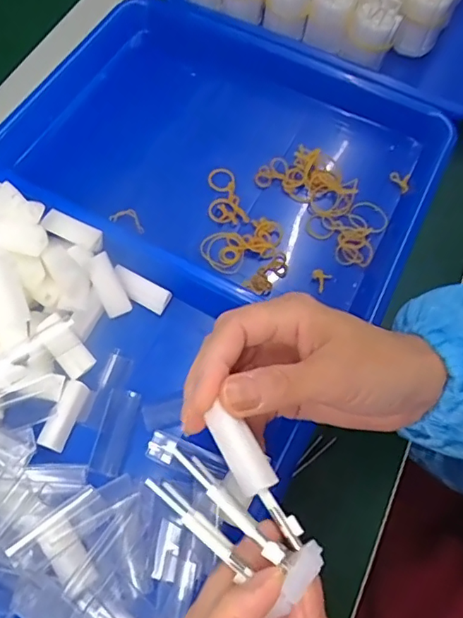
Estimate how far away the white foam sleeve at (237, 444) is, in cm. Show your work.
Endpoints: (214, 402), (265, 492)
Physical span ≈ 4.8 cm
Apparent span = √((265 − 214)² + (492 − 402)²) = 103 px
Focal length ≈ 520 px
Distance from the camera = focal length × physical span / apparent span = 520 × 4.8 / 103 = 24.2 cm
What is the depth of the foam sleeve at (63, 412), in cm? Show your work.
Endpoints: (80, 381), (47, 449)
Physical span ≈ 4.9 cm
Apparent span = √((80 − 47)² + (449 − 381)²) = 76 px
Distance from the camera = focal length × physical span / apparent span = 520 × 4.9 / 76 = 33.5 cm
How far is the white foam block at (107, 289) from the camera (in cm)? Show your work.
Endpoints: (93, 256), (122, 315)
Physical span ≈ 4.7 cm
Apparent span = √((122 − 93)² + (315 − 256)²) = 66 px
Distance from the camera = focal length × physical span / apparent span = 520 × 4.7 / 66 = 37.0 cm
